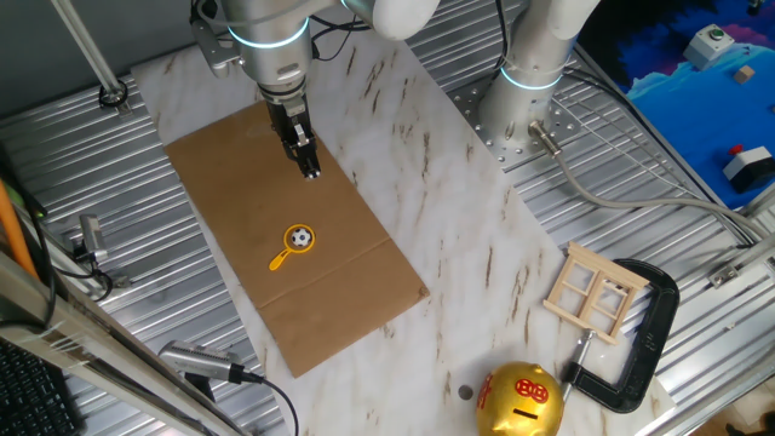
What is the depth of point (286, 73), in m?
0.726
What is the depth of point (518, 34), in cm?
100.1
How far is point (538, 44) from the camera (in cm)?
98.2
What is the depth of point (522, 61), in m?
1.029
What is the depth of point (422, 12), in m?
0.642
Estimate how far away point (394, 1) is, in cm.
60.4
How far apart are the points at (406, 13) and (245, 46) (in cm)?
20.9
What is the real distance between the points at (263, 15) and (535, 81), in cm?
60.0
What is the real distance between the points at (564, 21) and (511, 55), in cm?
13.9
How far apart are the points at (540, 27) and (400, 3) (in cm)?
43.5
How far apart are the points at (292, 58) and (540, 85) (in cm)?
55.2
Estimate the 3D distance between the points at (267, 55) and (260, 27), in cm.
4.6
